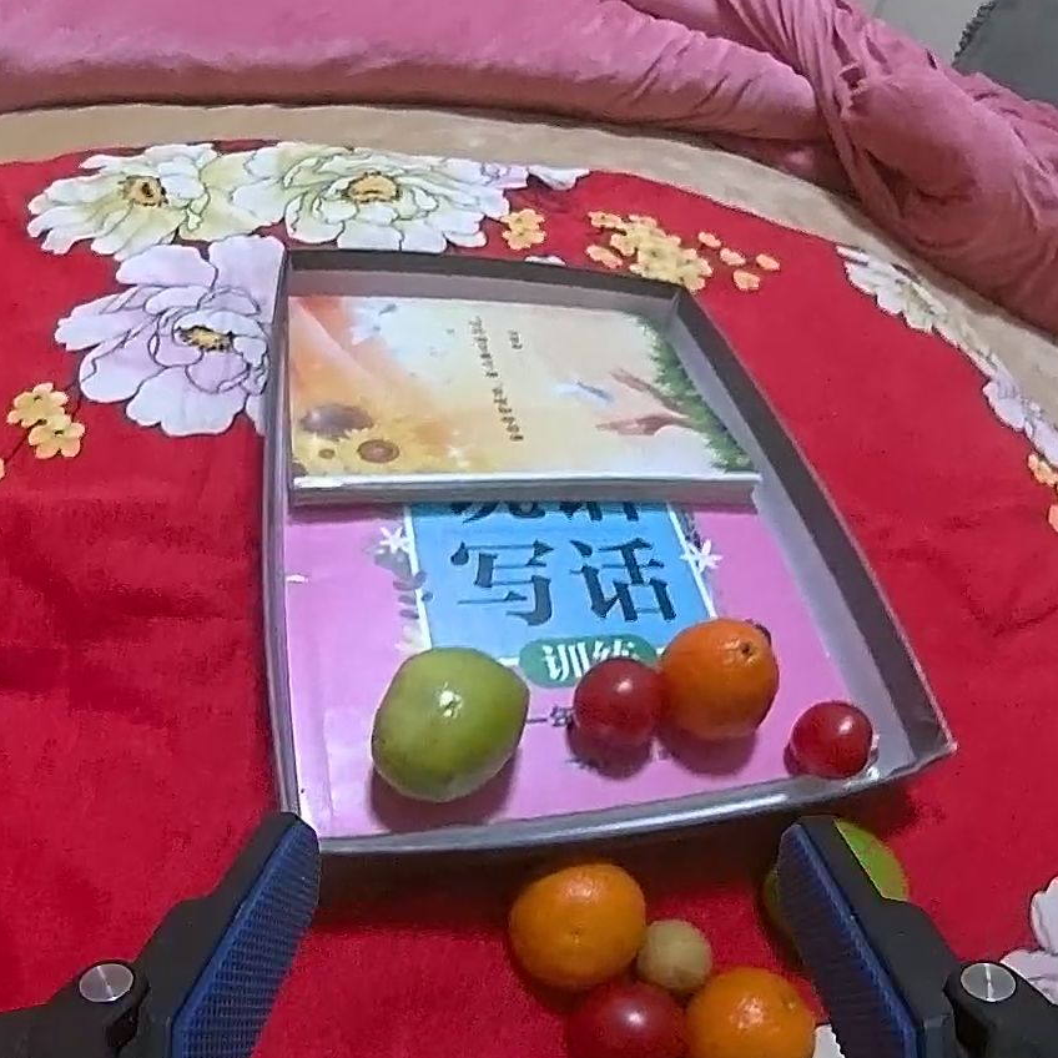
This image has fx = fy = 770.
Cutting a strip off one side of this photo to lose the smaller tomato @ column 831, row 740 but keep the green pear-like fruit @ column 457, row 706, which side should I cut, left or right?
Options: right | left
right
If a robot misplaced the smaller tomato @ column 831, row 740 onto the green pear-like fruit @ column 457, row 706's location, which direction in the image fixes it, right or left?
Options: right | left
right
